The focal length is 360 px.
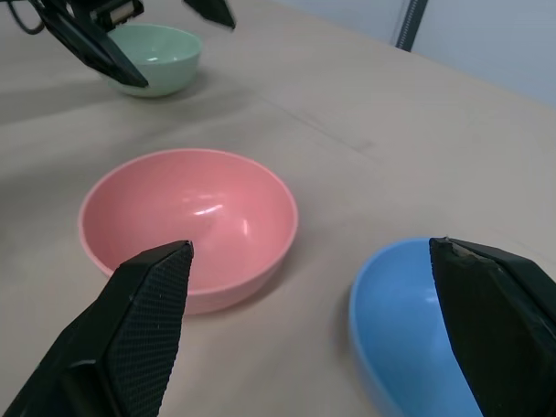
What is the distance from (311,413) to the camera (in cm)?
19.8

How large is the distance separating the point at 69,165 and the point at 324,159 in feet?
0.816

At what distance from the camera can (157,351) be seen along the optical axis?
7.4cm

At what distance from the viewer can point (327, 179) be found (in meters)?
0.361

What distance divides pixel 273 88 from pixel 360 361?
0.411m

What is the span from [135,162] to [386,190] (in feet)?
0.775

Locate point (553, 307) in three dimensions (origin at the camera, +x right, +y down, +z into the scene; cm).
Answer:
(4.7, 1.7, 6.1)

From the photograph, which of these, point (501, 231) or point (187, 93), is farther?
point (187, 93)

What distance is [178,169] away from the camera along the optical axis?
0.272 meters

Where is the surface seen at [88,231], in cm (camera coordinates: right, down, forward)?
(-11.2, 1.4, 21.1)

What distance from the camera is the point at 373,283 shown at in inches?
8.61

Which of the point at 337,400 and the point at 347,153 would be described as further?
the point at 347,153

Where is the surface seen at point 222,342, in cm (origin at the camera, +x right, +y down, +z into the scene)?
(-3.4, 8.3, 22.2)

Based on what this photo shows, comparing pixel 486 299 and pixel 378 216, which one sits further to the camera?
pixel 378 216

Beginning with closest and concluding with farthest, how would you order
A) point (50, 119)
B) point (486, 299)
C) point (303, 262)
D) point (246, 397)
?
point (486, 299), point (246, 397), point (303, 262), point (50, 119)

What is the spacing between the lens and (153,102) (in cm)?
42.7

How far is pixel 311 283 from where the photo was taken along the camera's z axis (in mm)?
262

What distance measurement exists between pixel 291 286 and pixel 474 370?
0.614 feet

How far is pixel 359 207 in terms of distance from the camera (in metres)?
0.337

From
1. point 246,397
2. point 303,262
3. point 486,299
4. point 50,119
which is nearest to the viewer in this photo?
point 486,299

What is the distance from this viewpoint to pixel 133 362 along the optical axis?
2.52 inches

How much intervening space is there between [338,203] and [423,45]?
2.287 ft

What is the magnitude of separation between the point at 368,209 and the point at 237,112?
20.3 cm
